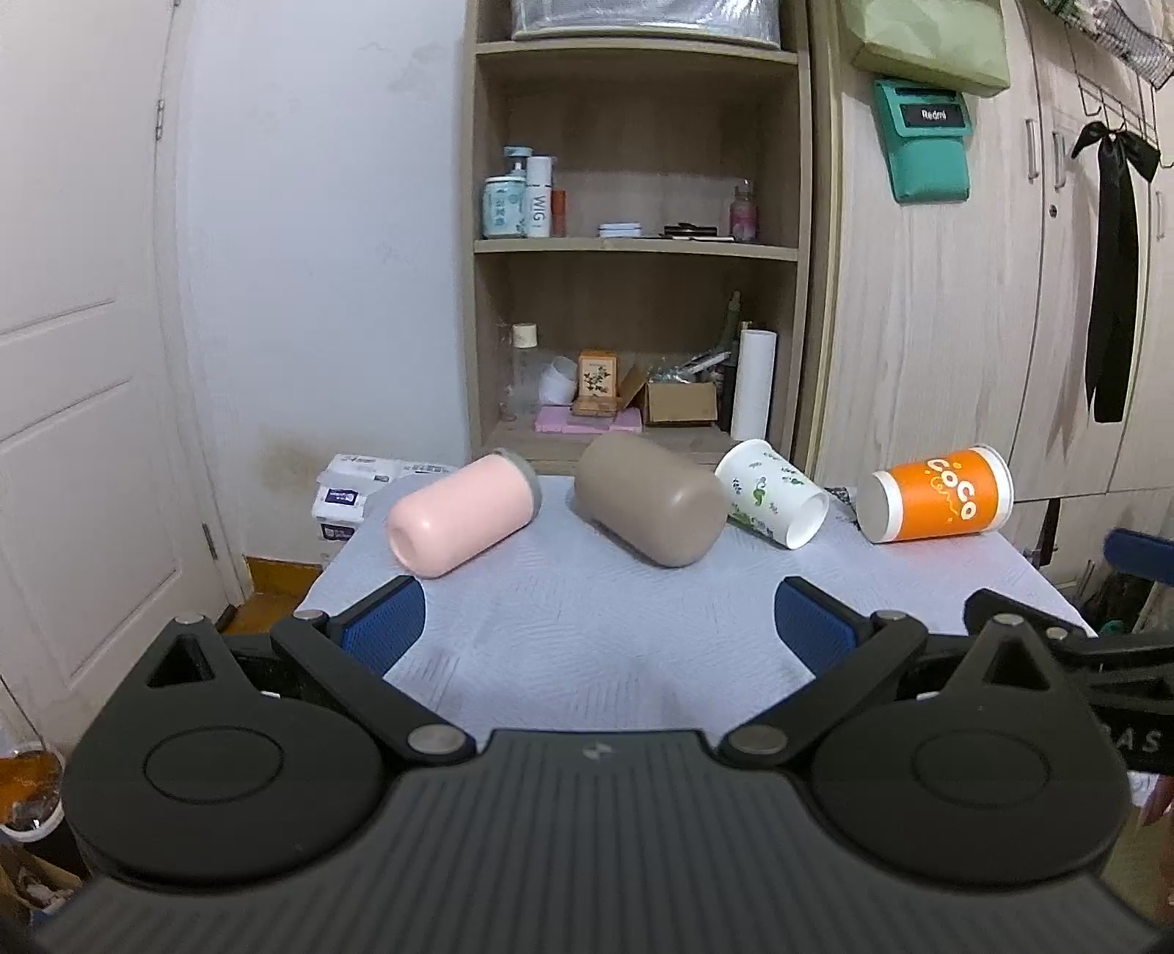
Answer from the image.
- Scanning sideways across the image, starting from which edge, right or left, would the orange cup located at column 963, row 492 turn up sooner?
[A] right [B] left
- [A] right
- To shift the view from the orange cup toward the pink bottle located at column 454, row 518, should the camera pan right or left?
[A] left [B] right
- [A] left
